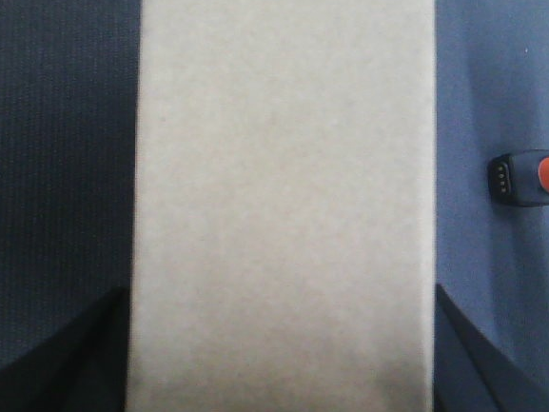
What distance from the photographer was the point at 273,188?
0.252 feet

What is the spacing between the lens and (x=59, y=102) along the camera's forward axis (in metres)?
0.23

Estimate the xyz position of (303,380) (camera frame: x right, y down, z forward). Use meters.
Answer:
(0.004, 0.027, 0.075)

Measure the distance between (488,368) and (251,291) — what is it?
39mm

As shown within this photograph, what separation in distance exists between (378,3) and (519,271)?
40.6 cm

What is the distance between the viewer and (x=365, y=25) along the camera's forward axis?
3.05 inches

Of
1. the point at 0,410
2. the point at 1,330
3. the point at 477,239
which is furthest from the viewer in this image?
the point at 477,239

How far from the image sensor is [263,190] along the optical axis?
7.7 centimetres

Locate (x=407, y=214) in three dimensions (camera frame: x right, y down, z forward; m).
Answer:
(0.022, 0.001, 0.077)

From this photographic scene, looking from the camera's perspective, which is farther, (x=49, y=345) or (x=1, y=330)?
(x=1, y=330)

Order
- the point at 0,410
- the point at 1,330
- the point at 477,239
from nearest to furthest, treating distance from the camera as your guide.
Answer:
the point at 0,410 → the point at 1,330 → the point at 477,239

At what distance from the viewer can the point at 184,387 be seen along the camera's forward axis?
0.07 meters

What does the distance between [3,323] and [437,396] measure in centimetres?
19.5

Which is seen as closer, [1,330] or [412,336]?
[412,336]

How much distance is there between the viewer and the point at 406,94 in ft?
0.25

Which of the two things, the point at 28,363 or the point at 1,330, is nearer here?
the point at 28,363

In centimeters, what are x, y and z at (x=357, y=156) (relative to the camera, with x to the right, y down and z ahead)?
(1.4, -0.8, 7.6)

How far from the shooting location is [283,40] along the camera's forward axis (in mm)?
77

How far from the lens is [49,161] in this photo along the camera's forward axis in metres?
0.22

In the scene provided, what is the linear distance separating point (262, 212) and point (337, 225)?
0.041ft

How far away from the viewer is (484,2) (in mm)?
430
